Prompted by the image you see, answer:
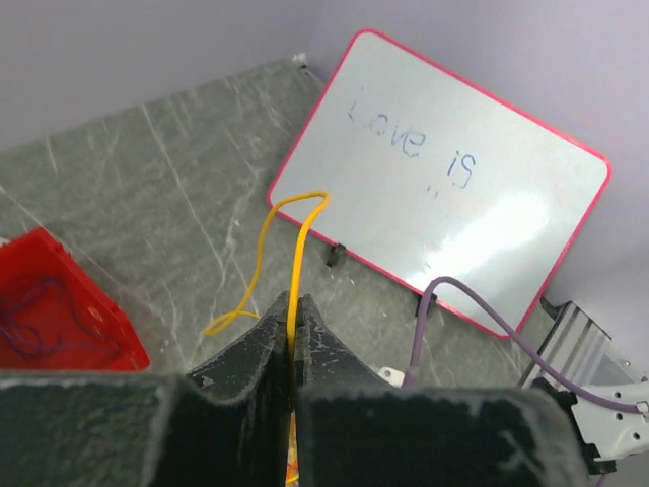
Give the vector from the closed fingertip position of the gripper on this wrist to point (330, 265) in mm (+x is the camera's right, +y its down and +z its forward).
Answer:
(17, 14, 497)

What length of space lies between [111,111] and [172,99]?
0.102 m

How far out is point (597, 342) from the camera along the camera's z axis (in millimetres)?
766

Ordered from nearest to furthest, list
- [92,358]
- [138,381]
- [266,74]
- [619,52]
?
[138,381] < [92,358] < [619,52] < [266,74]

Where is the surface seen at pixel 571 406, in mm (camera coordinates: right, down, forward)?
(232, 153, 412)

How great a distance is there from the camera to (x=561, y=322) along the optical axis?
0.760 m

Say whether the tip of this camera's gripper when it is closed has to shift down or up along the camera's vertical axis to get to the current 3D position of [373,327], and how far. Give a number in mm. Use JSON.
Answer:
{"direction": "down", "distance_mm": 101}

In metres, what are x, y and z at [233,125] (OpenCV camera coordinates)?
(-0.151, -0.196, 0.726)

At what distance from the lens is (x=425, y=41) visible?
0.736m

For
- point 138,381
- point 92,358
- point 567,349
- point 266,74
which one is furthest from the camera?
point 266,74

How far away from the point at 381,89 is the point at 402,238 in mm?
216

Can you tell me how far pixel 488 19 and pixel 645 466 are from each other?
71.2 centimetres

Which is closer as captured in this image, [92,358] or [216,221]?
[92,358]

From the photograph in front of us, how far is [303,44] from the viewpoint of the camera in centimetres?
87.9

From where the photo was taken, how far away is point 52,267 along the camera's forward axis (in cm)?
47.0

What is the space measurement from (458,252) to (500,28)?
1.109 feet

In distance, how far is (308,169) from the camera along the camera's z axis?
2.099ft

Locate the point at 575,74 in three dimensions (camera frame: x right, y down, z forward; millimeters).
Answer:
(353, -238, 620)

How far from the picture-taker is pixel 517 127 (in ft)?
2.051

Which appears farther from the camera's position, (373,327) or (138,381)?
(373,327)

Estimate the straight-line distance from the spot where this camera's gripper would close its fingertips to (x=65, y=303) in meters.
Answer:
0.447

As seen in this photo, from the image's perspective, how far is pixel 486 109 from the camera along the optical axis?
62.6 cm

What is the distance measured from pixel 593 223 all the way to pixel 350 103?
435mm

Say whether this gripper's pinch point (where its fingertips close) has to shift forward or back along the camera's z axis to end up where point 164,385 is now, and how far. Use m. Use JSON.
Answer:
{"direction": "back", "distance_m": 0.115}

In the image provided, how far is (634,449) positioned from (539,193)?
1.155 feet

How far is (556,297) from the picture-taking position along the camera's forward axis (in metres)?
0.816

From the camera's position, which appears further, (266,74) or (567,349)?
(266,74)
